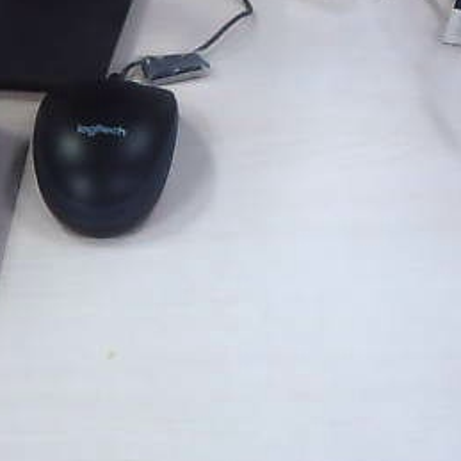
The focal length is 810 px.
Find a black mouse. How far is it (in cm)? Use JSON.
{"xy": [107, 150], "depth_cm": 32.5}
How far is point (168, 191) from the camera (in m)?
0.358
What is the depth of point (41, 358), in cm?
27.7
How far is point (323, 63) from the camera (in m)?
0.463
